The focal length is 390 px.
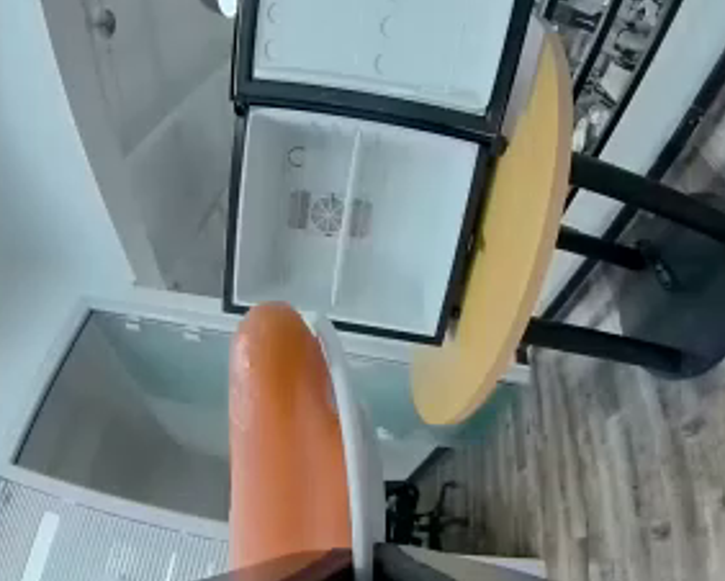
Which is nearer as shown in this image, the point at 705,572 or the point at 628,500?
the point at 705,572

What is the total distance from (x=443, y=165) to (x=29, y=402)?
1925mm

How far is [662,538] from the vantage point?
77.6 centimetres

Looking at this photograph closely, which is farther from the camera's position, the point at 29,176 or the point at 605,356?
the point at 29,176

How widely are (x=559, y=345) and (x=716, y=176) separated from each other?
0.735 m

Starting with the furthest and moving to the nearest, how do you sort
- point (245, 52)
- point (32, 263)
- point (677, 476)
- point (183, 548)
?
1. point (32, 263)
2. point (183, 548)
3. point (677, 476)
4. point (245, 52)

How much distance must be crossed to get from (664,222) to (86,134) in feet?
7.027

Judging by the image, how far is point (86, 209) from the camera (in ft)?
5.307

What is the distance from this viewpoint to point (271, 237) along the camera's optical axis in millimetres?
915

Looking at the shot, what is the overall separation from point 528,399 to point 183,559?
5.537 feet

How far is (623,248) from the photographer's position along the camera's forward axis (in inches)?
46.90

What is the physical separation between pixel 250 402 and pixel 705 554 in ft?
3.875

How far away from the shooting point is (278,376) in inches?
4.81

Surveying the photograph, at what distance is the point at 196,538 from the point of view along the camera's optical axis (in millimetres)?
1176

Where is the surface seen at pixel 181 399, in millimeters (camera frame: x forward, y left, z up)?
(2322, 1185, -680)

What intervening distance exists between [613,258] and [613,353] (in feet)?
1.385

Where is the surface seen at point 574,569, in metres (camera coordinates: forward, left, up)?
(1.068, -0.778, -0.982)

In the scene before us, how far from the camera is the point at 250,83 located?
610 mm

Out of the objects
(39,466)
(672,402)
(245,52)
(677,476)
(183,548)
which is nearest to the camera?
(245,52)

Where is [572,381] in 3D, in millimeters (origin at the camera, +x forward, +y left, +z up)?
(1459, -873, -358)

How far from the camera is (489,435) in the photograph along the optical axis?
2.113 meters

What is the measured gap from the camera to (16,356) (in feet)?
5.290

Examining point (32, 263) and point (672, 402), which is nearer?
point (672, 402)
